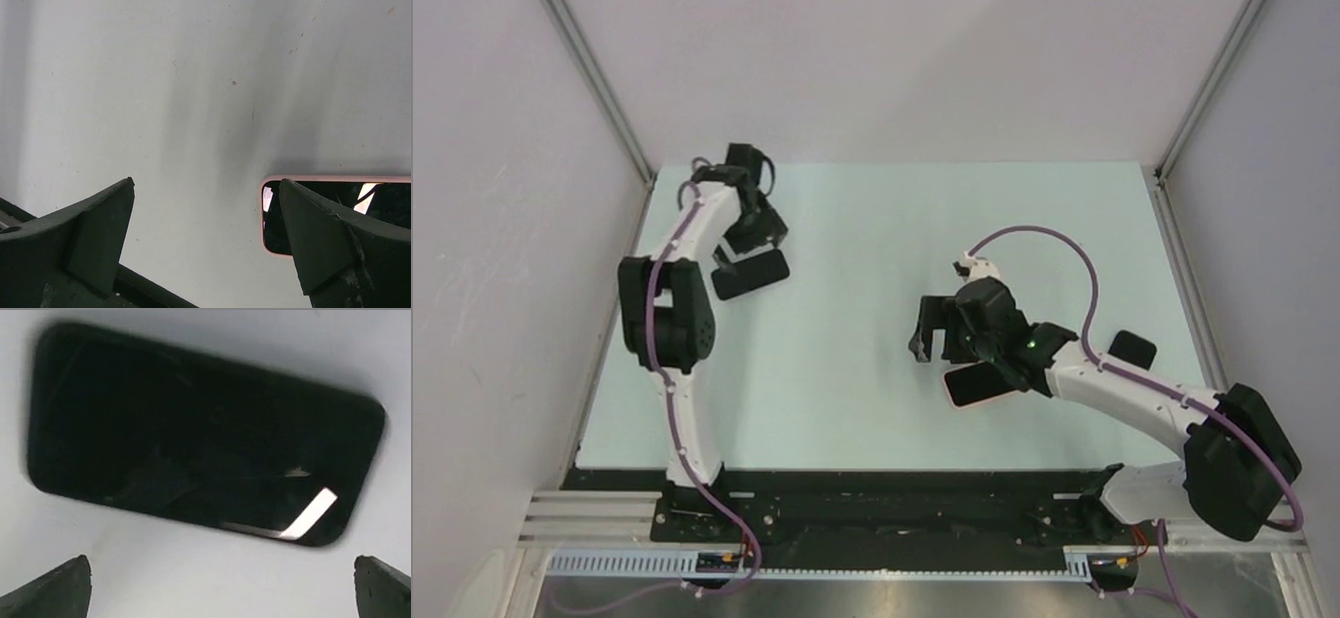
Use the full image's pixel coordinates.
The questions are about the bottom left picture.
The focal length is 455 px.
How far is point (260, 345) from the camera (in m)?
0.182
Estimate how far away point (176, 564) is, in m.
0.228
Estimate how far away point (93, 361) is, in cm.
18.2
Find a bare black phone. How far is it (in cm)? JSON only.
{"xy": [199, 452], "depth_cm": 20.0}
